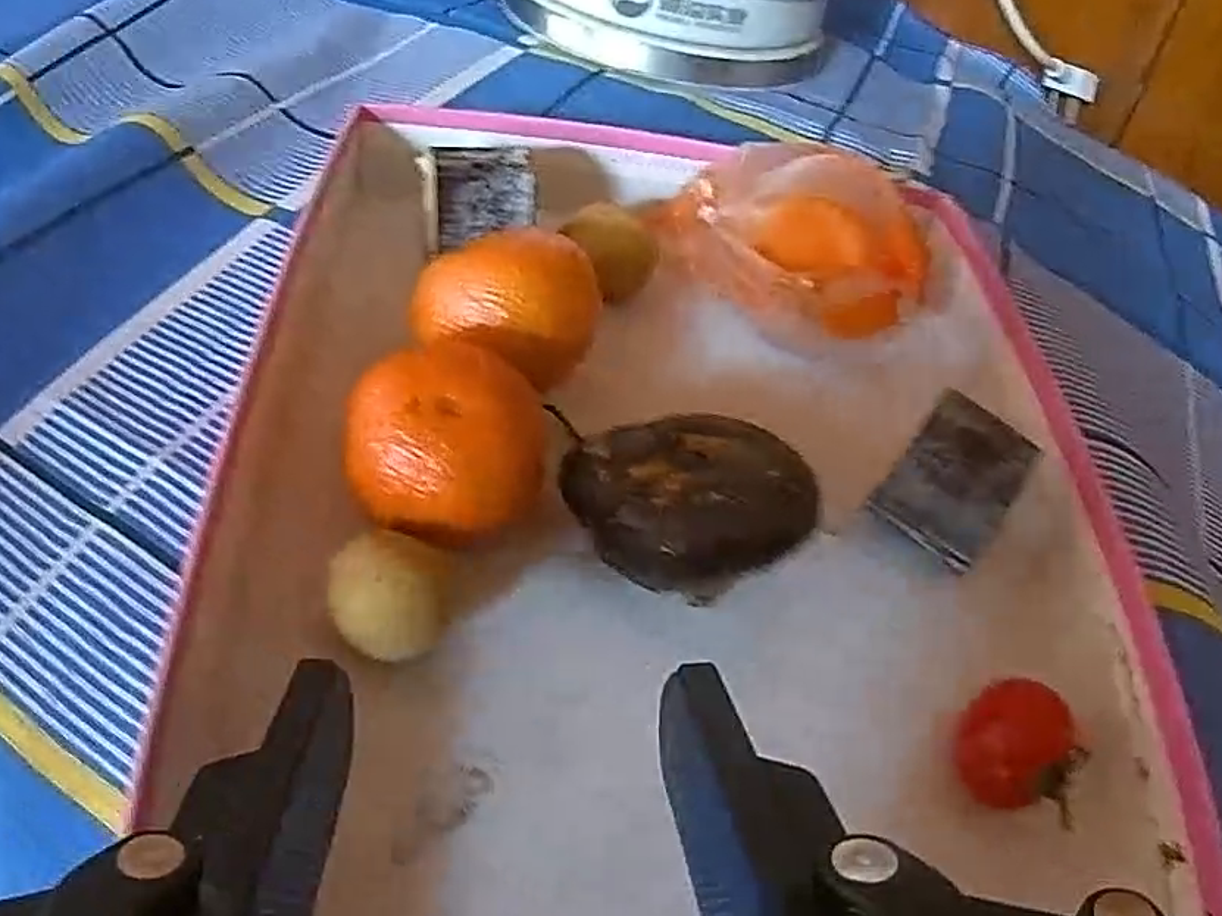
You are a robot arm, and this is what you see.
How much jaw opening does the small round tan fruit located at <390, 587> require in cm? Round it.
2cm
Find the true width of the dark brown fruit located at <700, 500>. In cm, please. Round it.
4cm
